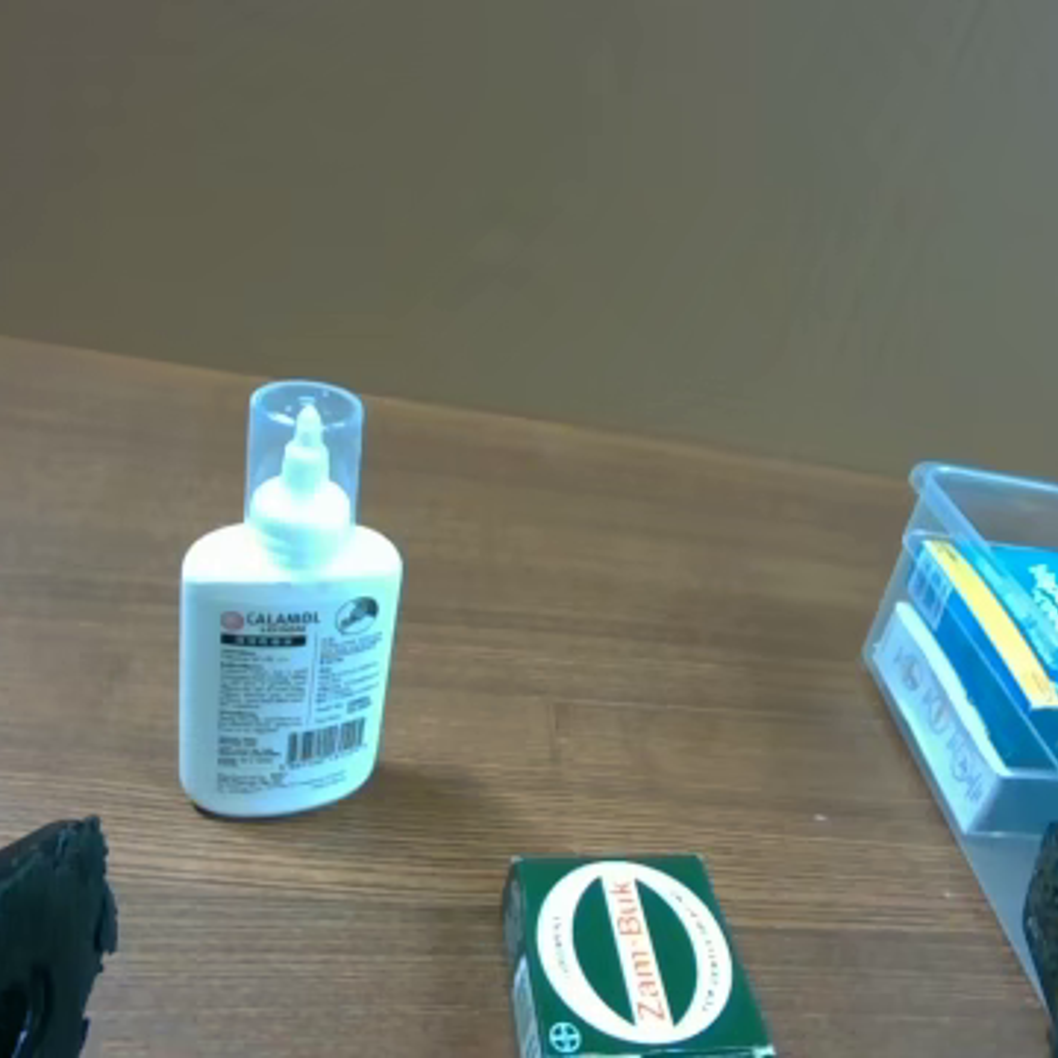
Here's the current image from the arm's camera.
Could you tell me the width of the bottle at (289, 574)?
From the image, the width of the bottle at (289, 574) is estimated at 60 mm.
